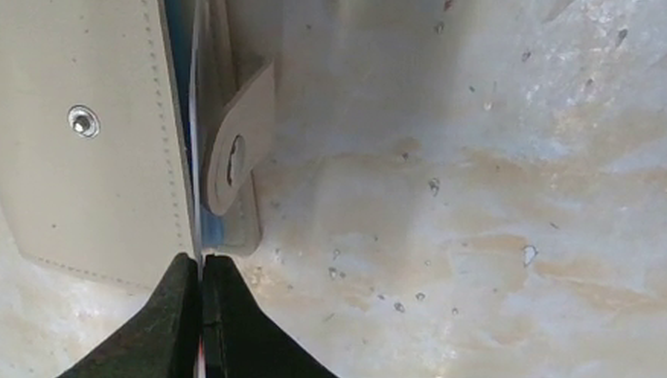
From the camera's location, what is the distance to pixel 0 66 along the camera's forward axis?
15.5 cm

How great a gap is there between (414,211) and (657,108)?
59mm

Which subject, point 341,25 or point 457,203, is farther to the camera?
point 457,203

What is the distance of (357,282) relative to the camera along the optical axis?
0.640ft

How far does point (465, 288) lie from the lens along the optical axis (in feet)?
0.62

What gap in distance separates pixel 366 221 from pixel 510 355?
0.191 feet

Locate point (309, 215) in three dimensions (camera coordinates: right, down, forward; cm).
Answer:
(-0.7, 0.7, 18.5)

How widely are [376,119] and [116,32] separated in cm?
6.6

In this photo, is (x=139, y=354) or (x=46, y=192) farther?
(x=46, y=192)

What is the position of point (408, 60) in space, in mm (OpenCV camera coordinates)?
(17, -30, 155)

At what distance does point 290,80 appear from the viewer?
0.536 feet

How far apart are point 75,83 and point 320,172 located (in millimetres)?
67

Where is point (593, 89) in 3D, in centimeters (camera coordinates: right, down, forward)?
(5.5, -2.2, 15.1)

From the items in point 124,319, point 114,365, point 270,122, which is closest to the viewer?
point 114,365

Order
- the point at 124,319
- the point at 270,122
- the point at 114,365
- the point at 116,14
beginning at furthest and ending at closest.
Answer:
the point at 124,319 → the point at 270,122 → the point at 116,14 → the point at 114,365

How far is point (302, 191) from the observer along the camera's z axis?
0.18m

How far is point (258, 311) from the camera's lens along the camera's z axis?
10.7cm

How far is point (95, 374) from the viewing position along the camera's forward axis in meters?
0.08

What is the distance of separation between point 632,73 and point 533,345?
8.2 centimetres

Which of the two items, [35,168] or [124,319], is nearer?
[35,168]

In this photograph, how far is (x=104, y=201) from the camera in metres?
0.17

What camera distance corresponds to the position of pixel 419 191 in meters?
0.17
